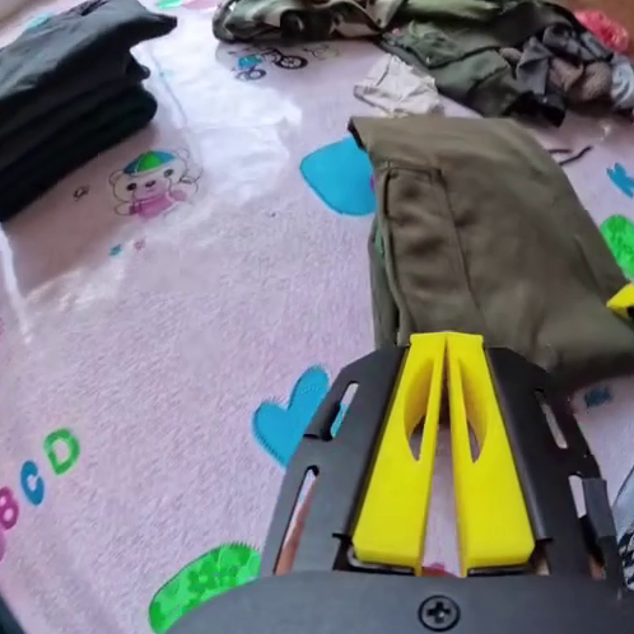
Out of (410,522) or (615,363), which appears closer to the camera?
(410,522)

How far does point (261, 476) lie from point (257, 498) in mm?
20

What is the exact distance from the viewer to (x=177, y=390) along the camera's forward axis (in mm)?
334

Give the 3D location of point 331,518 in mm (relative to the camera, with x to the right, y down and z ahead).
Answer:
(1, 41, 67)

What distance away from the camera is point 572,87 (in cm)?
50.8

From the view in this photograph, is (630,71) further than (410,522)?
Yes

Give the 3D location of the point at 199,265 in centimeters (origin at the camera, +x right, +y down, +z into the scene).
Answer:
(-12.9, -5.5, 38.7)

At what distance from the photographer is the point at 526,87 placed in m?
0.48

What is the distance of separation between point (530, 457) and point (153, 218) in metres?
0.45

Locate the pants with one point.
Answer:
(500,243)

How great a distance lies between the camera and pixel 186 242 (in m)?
0.40

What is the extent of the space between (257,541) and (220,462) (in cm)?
7.6

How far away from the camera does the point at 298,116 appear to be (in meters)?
0.49

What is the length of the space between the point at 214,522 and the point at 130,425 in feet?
0.39

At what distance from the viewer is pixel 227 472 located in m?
0.30

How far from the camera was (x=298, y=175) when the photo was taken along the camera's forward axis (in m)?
0.44

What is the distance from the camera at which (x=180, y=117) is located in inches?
19.54

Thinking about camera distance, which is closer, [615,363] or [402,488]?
[402,488]
